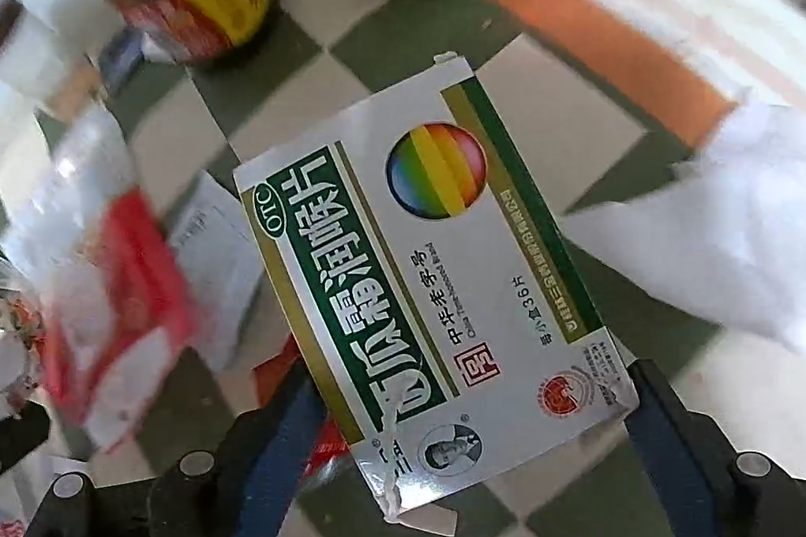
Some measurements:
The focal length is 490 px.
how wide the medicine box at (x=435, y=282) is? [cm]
The medicine box at (x=435, y=282): about 6.7 cm.
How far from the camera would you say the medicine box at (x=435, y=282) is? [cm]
I'd estimate 11.2 cm.
